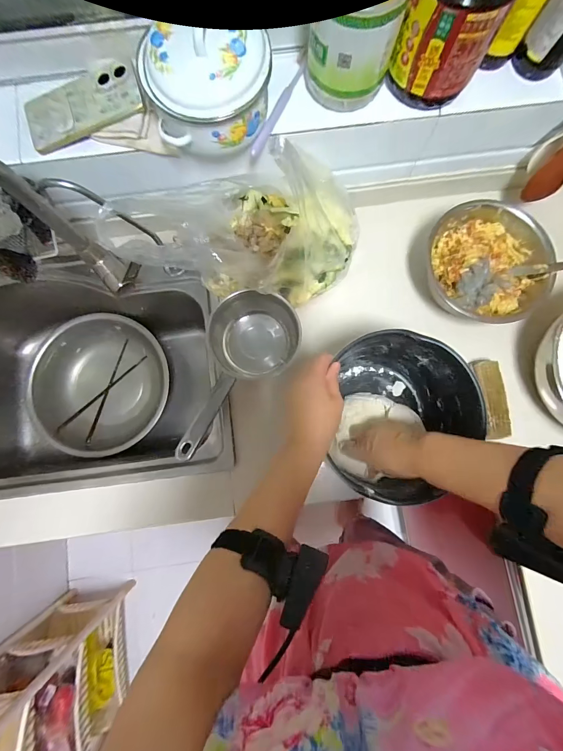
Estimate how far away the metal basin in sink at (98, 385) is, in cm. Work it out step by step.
Edge pixels: (98, 313), (98, 458)
Actual span across the line of sight ~ 34.0 cm
Span in the image = 458 - 313 = 145 px
Focal length ~ 320 px
Depth = focal length * actual span / span in the image = 320 * 34.0 / 145 = 75.0 cm
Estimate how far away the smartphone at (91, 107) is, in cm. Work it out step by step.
Edge pixels: (29, 133), (137, 80)
Actual span across the line of sight ~ 16.7 cm
Span in the image = sqrt((137 - 29)**2 + (133 - 80)**2) = 120 px
Depth = focal length * actual span / span in the image = 320 * 16.7 / 120 = 44.5 cm
